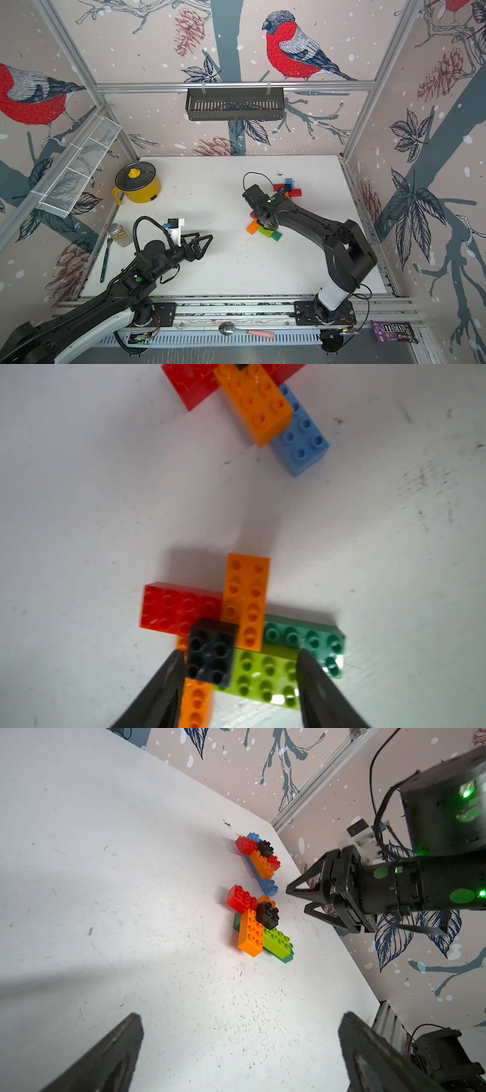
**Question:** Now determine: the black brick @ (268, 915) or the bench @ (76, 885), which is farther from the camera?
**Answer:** The black brick.

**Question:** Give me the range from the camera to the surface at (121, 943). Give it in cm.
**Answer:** 20.7 centimeters.

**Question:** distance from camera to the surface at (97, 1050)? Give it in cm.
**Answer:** 7.1 centimeters.

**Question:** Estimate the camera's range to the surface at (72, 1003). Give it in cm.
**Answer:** 15.9 centimeters.

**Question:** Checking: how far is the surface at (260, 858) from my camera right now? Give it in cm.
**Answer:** 47.1 centimeters.

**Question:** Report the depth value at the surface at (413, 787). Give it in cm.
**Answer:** 16.9 centimeters.

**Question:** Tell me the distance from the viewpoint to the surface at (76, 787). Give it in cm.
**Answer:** 26.9 centimeters.

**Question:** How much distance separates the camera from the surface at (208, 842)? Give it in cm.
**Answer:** 42.9 centimeters.

